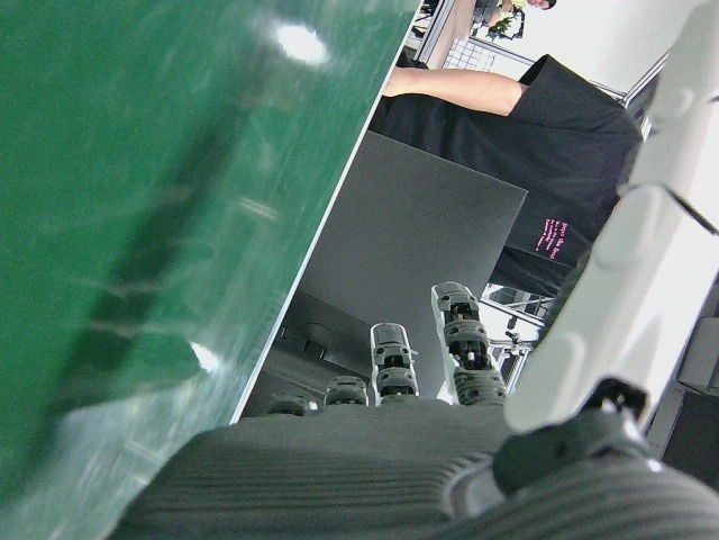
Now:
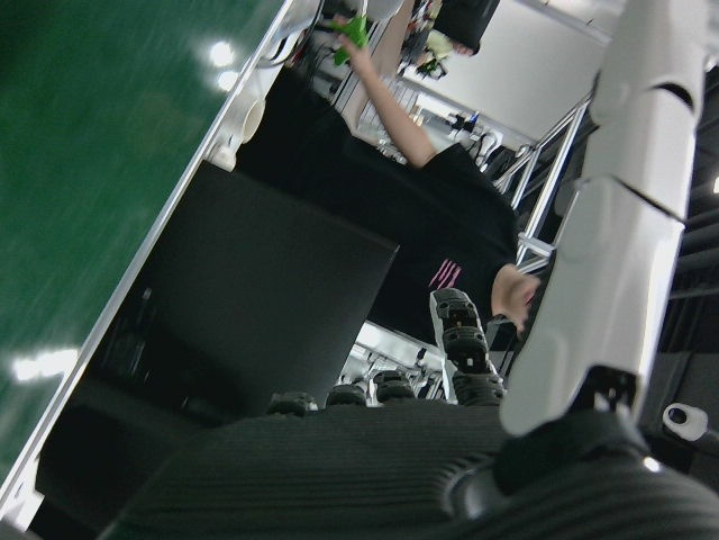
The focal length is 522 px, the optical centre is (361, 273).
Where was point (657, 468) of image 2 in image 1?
on the gripper
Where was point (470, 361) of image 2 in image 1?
on the gripper
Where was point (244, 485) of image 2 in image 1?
on the gripper
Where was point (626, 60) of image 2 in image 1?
moved
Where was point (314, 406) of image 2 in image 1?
on the gripper
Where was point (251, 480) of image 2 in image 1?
on the gripper
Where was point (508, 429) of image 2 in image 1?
on the gripper
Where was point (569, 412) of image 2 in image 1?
on the gripper
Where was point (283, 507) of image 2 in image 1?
on the gripper
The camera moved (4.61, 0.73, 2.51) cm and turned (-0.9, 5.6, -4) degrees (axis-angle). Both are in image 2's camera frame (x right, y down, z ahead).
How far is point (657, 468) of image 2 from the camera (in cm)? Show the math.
Match in image 1: it moves with the camera, so can't triangulate
Depth ≈ 6.3 cm
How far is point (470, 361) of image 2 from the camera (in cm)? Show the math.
Match in image 1: it moves with the camera, so can't triangulate
Depth ≈ 21.0 cm
